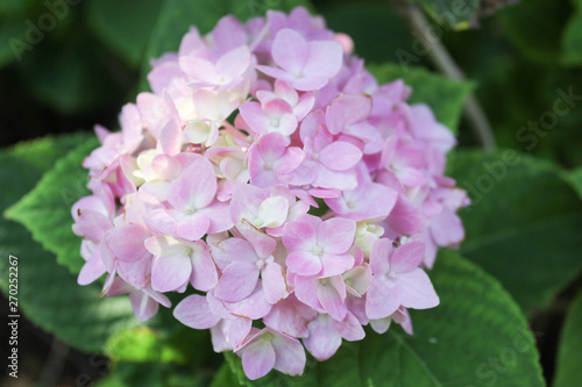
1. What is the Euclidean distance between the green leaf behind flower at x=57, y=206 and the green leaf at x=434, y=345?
about 16.9 centimetres
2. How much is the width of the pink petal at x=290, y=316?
about 1.7 centimetres
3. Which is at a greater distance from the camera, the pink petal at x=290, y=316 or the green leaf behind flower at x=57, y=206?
the green leaf behind flower
